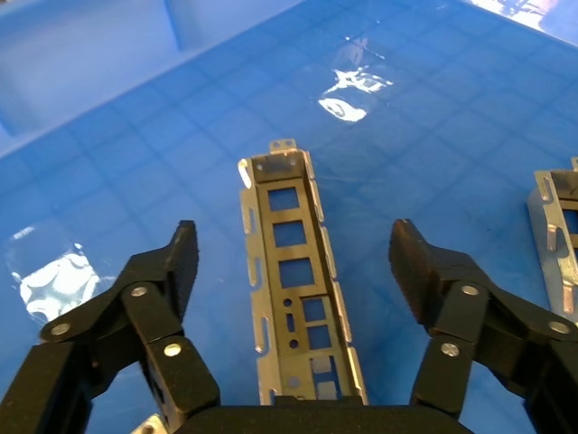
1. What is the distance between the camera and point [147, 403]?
18.2 cm
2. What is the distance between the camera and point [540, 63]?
31.2 cm
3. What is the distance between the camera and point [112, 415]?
18.0 cm
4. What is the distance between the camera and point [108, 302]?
10.9 cm
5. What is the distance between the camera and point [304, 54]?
33.1 cm
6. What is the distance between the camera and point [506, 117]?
28.1 cm
